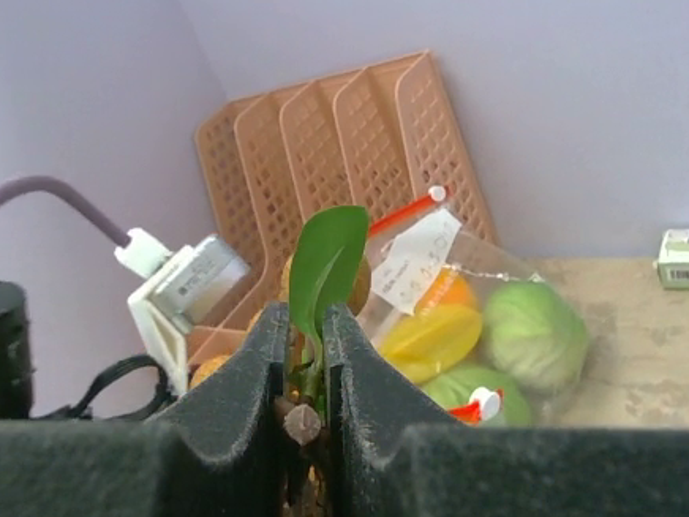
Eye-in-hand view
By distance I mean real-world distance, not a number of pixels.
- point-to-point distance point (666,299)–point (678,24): 10.0 inches.
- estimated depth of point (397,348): 21.1 inches.
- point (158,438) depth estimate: 1.3 inches.
